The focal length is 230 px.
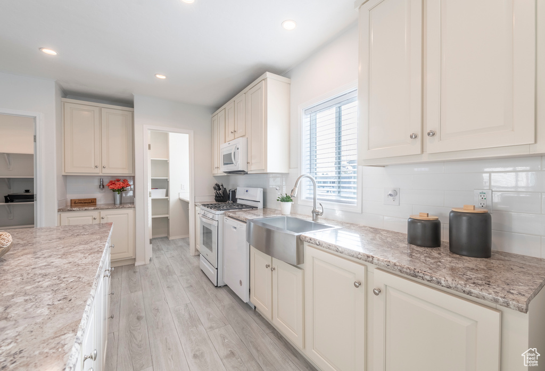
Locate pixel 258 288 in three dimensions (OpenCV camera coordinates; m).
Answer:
(-0.13, 0.93, 2.09)

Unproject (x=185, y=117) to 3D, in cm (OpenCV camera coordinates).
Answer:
(-145, -114, 386)

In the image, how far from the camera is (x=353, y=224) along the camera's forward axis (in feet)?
6.21

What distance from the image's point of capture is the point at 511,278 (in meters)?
0.83

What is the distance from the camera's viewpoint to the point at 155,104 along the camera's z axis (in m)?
3.60

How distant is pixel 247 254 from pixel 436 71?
192 centimetres

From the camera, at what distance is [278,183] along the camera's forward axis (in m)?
2.88

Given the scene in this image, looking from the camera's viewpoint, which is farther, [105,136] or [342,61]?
[105,136]

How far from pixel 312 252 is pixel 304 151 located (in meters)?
1.29

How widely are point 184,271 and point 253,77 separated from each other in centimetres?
274

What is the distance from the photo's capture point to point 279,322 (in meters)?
1.80

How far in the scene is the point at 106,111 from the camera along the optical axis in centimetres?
355

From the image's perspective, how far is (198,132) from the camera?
157 inches

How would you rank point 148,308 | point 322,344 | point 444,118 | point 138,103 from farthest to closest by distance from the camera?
point 138,103
point 148,308
point 322,344
point 444,118

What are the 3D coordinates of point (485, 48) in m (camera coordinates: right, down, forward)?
(0.89, -0.57, 0.96)

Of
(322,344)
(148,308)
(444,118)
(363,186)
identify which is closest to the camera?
(444,118)

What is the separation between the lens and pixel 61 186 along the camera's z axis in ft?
10.6

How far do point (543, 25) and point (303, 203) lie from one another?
6.27ft

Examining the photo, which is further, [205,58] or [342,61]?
[205,58]

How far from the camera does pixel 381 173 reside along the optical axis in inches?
67.1

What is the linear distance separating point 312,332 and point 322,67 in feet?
7.26

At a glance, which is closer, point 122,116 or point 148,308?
point 148,308

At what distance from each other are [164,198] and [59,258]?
4.17 meters
